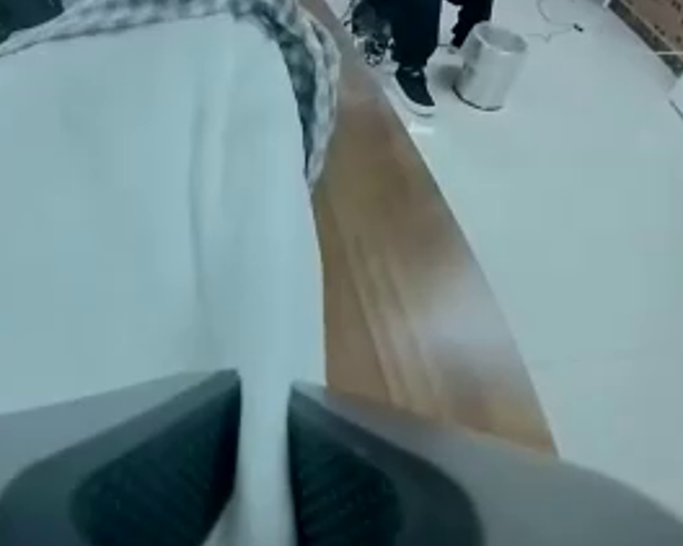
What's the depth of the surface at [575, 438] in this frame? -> ~3.5ft
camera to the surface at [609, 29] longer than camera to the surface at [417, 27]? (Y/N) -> Y
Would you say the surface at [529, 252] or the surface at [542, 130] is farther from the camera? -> The surface at [542, 130]
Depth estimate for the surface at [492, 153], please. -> ~5.1ft
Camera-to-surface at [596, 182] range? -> ~5.1ft
